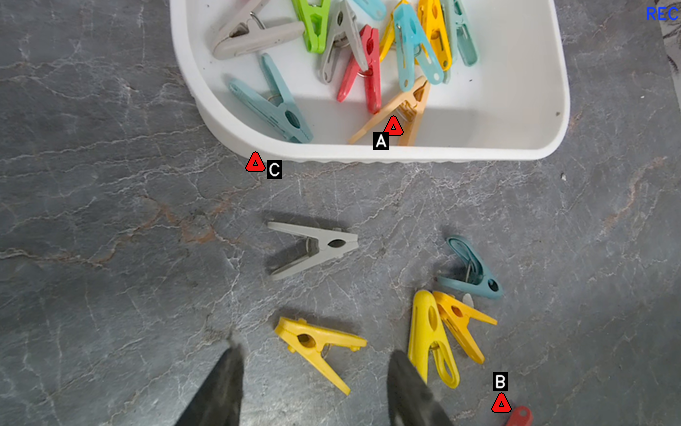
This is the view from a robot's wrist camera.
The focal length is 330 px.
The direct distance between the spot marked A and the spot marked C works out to 10.1 cm.
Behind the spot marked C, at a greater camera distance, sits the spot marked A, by 4.4 cm.
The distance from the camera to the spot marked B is 26.6 cm.
